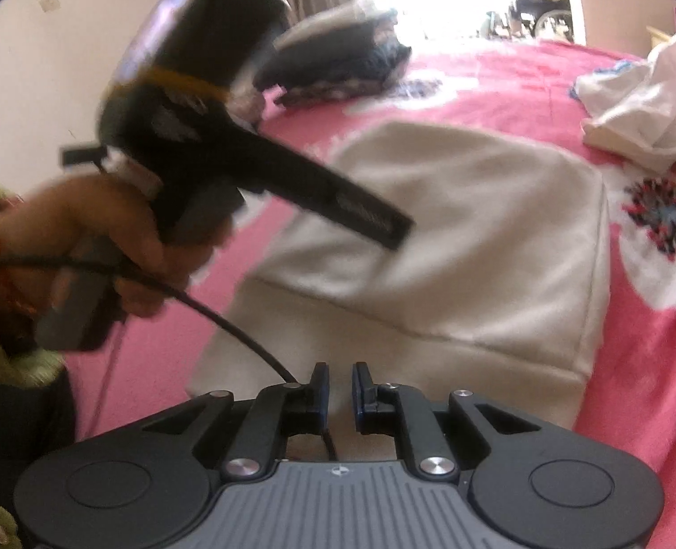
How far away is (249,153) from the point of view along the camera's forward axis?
109 mm

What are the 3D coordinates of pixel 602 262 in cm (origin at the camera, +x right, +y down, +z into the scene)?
(15.7, -1.0, 15.1)

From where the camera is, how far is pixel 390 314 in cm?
17.7

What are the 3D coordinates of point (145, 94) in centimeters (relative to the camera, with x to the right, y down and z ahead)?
(-6.2, -5.9, 8.2)

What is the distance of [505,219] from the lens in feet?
0.646

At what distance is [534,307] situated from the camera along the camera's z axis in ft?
0.517

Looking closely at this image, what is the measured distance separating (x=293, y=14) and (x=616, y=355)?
6.581 feet

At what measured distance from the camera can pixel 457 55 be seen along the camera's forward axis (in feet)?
2.055

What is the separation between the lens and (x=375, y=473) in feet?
0.180

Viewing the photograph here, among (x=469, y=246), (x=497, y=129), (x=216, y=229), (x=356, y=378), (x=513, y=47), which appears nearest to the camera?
(x=356, y=378)

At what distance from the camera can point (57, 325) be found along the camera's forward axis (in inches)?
4.47

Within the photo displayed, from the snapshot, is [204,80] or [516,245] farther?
[516,245]

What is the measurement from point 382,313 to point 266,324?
71mm

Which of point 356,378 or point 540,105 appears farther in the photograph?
point 540,105

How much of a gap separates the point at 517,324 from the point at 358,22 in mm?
575

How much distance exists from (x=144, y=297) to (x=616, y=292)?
285 mm

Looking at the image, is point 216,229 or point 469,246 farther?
point 469,246

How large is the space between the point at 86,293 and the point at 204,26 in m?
0.122

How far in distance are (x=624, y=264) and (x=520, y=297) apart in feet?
0.371

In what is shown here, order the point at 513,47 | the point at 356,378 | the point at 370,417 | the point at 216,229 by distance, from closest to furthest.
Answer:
the point at 370,417 < the point at 356,378 < the point at 216,229 < the point at 513,47

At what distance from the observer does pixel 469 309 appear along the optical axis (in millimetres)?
170

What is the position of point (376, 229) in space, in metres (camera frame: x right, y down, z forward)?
(0.017, -0.019, 0.141)

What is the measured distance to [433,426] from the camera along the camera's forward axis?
0.069 metres
